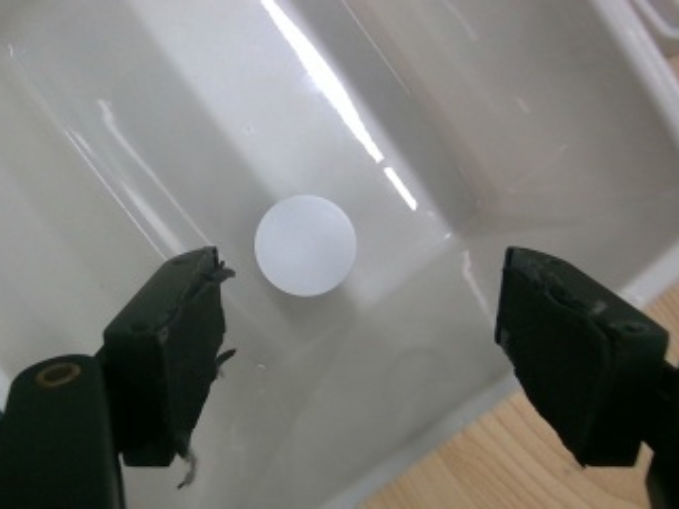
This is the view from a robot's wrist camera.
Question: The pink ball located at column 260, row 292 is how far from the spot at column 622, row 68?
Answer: I don't see a pink ball.

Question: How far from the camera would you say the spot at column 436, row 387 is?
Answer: 5.3 inches

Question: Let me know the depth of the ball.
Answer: 7.0 inches

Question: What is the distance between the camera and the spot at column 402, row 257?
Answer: 9.5 inches

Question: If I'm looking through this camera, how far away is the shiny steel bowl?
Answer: No shiny steel bowl in view, so I can't say.

